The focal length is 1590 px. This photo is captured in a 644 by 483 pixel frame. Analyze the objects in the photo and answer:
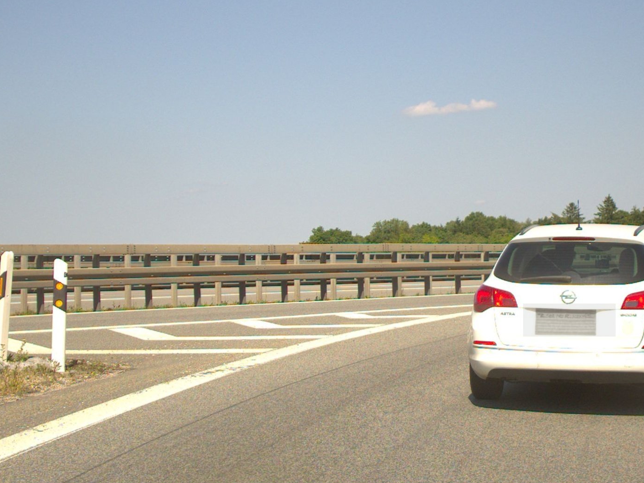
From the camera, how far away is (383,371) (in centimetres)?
1557

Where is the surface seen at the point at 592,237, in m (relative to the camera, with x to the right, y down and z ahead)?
(2.07, -0.03, 12.16)

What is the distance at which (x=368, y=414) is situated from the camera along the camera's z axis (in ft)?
40.3

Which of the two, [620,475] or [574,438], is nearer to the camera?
[620,475]

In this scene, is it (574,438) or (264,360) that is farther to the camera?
(264,360)

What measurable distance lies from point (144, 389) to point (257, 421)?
2038 mm

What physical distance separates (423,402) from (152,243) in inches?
642

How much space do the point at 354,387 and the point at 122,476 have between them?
5118mm

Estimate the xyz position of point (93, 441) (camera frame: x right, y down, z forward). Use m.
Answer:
(-1.51, 1.31, 10.56)

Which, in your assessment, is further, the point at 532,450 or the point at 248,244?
the point at 248,244

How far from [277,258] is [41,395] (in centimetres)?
2118

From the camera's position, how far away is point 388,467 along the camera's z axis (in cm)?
968

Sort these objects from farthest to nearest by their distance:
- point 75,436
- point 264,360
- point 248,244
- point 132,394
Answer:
point 248,244, point 264,360, point 132,394, point 75,436

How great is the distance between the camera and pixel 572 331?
38.4 ft

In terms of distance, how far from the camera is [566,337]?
1171cm

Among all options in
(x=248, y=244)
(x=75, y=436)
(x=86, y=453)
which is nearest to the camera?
(x=86, y=453)

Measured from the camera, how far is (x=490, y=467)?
32.3 feet

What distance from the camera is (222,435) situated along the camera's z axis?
1106cm

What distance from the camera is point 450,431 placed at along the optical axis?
1141cm

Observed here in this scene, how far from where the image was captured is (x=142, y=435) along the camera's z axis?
35.6 ft

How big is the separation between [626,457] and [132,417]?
12.0ft

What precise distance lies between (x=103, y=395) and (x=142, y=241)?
15.6m

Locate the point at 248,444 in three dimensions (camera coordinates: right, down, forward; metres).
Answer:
(-0.49, 1.34, 10.56)
